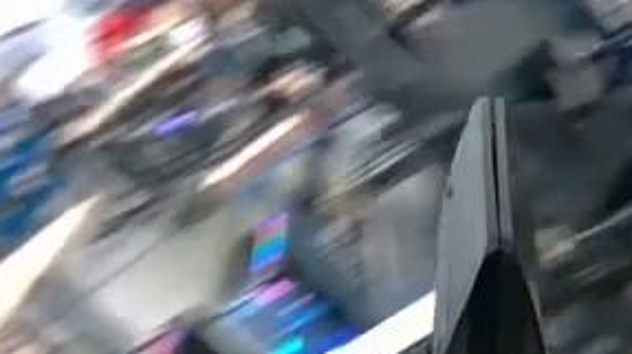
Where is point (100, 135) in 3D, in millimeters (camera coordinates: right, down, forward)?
(-1156, -213, 4154)

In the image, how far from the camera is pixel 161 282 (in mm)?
3793

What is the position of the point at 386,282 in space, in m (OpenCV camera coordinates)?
(0.240, 0.356, 2.376)

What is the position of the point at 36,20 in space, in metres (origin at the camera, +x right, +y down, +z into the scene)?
(-1.580, -0.879, 4.498)

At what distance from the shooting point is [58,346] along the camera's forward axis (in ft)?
12.343

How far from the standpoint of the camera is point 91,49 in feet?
14.482

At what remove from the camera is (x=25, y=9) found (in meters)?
4.506

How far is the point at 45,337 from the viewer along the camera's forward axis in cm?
377.6

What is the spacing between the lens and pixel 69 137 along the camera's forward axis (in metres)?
4.231

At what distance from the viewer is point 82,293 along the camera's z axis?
3.813 metres

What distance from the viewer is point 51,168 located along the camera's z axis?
4.214m

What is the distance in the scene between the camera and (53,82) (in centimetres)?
439.2
